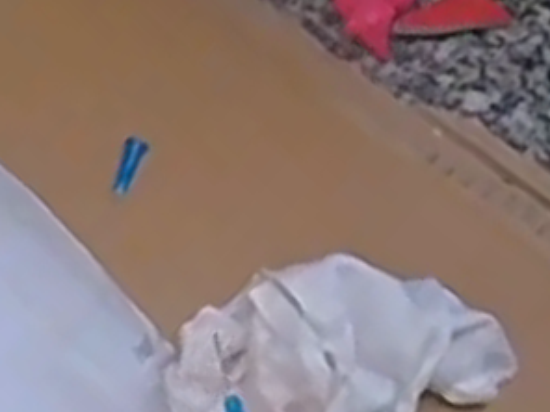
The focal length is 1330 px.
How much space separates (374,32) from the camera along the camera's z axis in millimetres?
429

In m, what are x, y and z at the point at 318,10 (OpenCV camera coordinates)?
(0.015, -0.066, 0.449)

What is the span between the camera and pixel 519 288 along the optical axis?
1.301 ft

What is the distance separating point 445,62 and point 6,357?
175mm

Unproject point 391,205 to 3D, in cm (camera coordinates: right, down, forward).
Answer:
(3.5, 0.0, 41.0)

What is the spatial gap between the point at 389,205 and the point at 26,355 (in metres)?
0.121

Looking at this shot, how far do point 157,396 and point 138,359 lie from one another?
1.3 centimetres

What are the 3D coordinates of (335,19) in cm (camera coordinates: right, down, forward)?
(2.0, -6.3, 44.5)

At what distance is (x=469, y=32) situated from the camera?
0.447m

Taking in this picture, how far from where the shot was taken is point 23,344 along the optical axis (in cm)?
36.5

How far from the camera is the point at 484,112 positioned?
0.432 meters

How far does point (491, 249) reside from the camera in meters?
0.402

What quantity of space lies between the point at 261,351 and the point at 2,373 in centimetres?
7.3

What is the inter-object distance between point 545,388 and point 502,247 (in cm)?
4.4

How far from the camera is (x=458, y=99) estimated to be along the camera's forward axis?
1.426 ft

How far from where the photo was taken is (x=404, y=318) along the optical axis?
358 mm

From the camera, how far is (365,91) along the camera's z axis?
43.4cm
